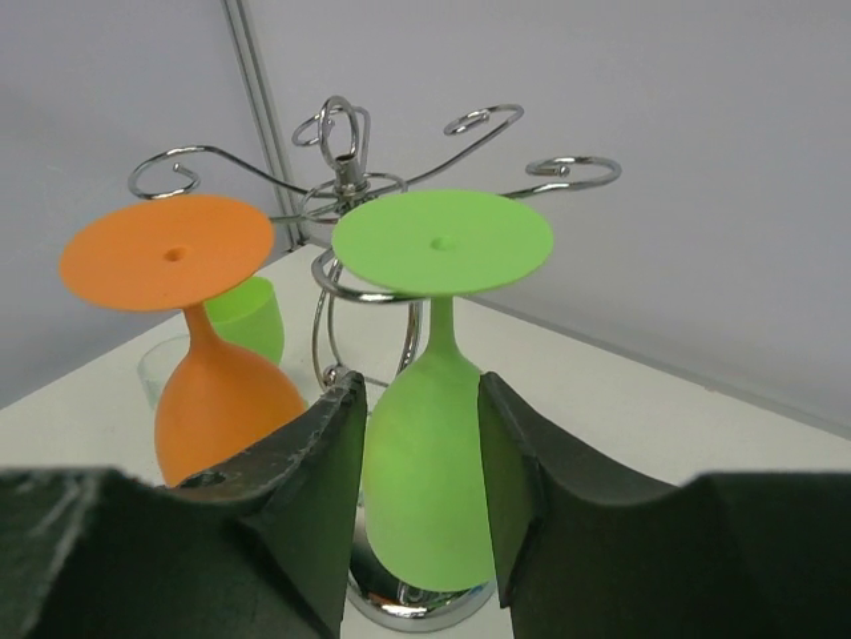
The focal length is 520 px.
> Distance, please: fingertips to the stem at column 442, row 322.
4.8 centimetres
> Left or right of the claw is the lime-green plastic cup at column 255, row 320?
Left
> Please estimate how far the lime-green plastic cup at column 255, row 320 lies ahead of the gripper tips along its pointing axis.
23.1 centimetres
